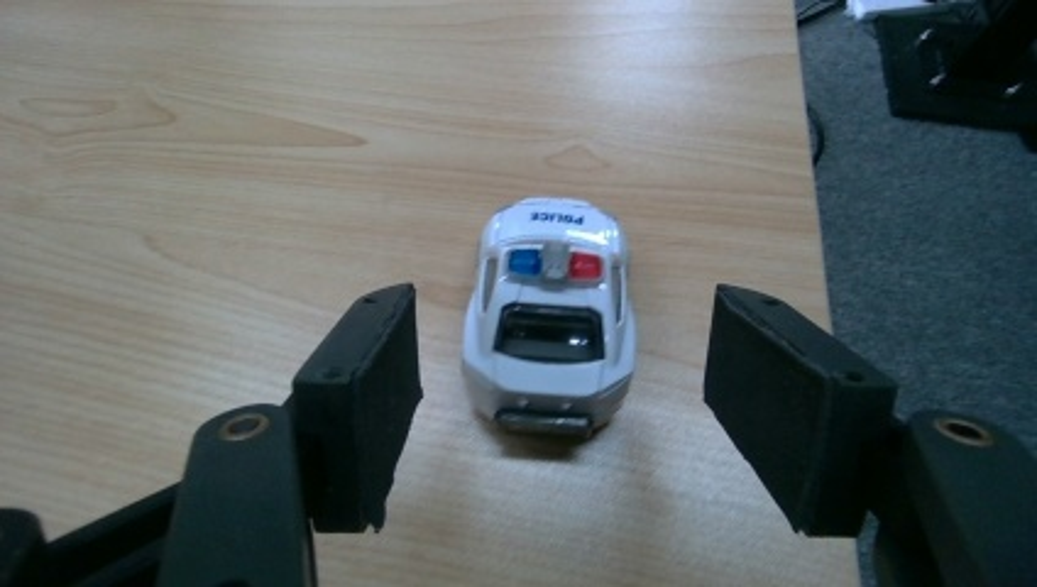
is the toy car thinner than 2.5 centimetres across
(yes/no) no
